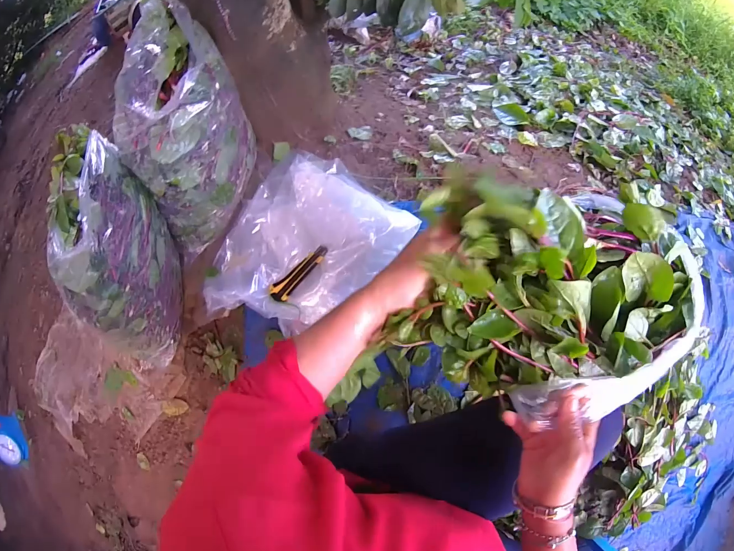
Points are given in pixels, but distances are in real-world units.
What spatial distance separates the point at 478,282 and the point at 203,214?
1.989 ft

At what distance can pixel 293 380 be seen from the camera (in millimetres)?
309

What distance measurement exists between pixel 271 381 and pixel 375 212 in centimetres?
41.0

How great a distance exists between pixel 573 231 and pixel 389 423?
554 millimetres

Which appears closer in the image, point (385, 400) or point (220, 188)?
point (220, 188)

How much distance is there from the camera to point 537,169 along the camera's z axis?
0.84 meters

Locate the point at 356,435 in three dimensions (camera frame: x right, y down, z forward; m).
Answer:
(-0.033, 0.346, 0.687)

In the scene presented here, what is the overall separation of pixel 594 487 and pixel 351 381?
77.7 cm

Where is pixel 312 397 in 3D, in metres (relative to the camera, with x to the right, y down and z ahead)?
(-0.055, 0.115, 0.312)

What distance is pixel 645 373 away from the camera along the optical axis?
0.810 ft

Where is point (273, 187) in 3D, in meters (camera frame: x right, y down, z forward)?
(-0.205, -0.188, 0.702)

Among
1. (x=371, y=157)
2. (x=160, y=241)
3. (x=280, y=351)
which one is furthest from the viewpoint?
(x=371, y=157)

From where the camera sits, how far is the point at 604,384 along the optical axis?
0.25 metres

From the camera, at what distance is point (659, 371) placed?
0.25 m

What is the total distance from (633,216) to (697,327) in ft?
0.59

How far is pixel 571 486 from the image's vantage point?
8.52 inches

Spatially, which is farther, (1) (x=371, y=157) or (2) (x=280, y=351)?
(1) (x=371, y=157)

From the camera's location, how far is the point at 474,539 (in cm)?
21.6

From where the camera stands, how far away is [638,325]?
294 millimetres

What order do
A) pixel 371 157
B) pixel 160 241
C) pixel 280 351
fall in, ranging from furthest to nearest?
1. pixel 371 157
2. pixel 160 241
3. pixel 280 351

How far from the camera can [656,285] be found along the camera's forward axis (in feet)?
0.90

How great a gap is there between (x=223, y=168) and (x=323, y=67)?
36.4cm
